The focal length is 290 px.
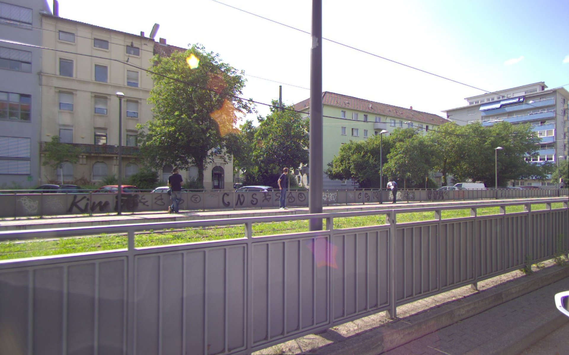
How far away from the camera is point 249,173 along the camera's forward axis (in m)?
28.4

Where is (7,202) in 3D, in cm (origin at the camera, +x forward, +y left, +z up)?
(984, 940, -75)

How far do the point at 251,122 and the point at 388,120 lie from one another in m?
28.0

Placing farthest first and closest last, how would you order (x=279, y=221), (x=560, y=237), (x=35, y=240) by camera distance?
1. (x=279, y=221)
2. (x=35, y=240)
3. (x=560, y=237)

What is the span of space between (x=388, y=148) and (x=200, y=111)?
2591cm

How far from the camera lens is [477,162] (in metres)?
45.4

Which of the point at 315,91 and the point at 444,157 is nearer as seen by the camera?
the point at 315,91

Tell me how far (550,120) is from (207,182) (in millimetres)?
77865

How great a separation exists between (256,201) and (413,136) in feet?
101

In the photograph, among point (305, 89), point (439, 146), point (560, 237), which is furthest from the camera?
point (439, 146)

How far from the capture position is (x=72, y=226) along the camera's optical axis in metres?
8.77

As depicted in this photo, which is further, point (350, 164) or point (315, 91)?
point (350, 164)

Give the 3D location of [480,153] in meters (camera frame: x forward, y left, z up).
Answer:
(44.29, -29.38, 3.80)

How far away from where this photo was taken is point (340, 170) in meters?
39.8

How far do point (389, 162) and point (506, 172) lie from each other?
29.3 m

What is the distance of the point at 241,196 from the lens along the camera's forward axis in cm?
1420

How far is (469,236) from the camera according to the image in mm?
3351

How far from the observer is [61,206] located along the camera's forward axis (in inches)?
416

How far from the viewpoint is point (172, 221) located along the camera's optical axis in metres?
10.2

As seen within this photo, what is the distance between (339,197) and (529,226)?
13.2 metres

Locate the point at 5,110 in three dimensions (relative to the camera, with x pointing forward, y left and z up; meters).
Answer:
(28.60, 27.54, 6.55)

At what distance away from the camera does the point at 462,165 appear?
47.9 meters

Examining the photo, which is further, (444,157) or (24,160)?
(444,157)
